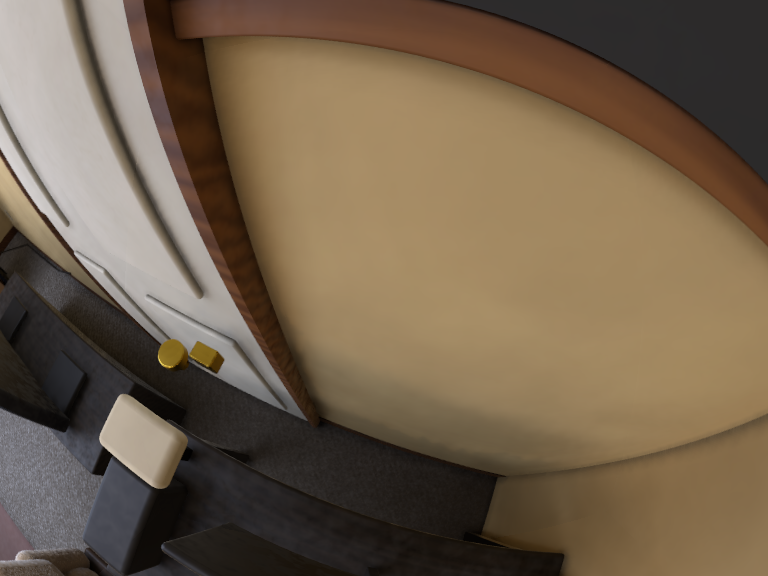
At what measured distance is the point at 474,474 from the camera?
1.44 meters

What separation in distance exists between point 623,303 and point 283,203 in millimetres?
351

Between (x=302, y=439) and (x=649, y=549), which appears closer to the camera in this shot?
(x=649, y=549)

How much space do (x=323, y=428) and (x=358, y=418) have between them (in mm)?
485

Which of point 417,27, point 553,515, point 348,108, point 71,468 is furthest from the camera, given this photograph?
point 71,468

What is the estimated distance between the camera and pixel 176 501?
0.62 metres

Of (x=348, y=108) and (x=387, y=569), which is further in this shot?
(x=387, y=569)

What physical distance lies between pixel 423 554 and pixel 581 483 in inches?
22.00

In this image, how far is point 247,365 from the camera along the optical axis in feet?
2.63

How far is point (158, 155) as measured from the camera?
25.7 centimetres

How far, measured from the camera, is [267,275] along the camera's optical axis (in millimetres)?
455

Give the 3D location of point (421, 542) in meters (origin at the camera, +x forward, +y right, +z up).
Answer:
(0.697, 0.101, -0.684)

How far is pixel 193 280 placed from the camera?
47.2 centimetres

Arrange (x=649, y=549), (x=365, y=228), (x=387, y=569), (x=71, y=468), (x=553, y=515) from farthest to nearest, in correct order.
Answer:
(x=71, y=468)
(x=553, y=515)
(x=387, y=569)
(x=649, y=549)
(x=365, y=228)

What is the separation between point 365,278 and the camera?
1.231 feet

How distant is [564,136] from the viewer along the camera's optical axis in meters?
0.17

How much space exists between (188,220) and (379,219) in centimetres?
23.3

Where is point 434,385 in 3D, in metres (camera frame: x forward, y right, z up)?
(0.583, 0.093, -0.179)

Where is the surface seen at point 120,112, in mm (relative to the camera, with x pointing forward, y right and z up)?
(219, -261, 174)

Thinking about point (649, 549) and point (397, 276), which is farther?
point (649, 549)

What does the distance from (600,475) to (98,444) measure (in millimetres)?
1769

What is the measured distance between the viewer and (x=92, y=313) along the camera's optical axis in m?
1.61

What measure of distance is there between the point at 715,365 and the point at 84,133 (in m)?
0.82
